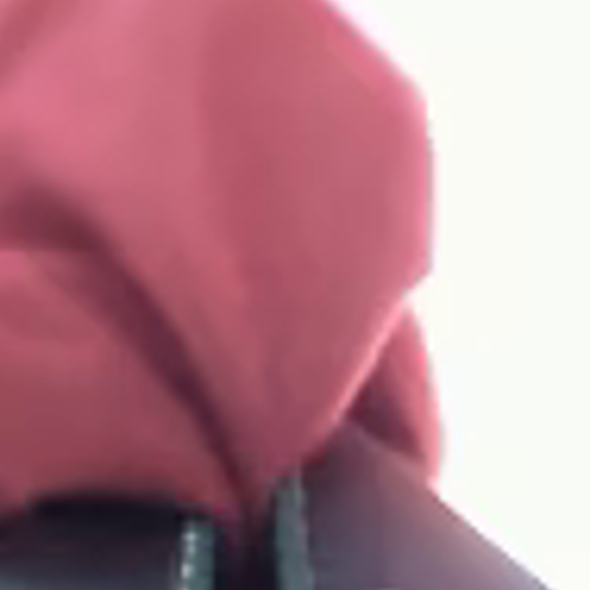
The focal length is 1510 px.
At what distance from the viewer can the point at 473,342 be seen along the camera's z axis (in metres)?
0.414

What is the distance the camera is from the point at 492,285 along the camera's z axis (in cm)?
41.5

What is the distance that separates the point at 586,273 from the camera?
1.364 ft

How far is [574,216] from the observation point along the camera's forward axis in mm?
417

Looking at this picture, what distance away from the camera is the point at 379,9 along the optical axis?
0.420 metres

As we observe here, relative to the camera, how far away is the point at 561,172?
1.369ft

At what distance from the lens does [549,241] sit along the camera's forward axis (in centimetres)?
41.6

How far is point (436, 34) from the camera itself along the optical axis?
1.375ft

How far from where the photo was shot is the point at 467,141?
0.417m
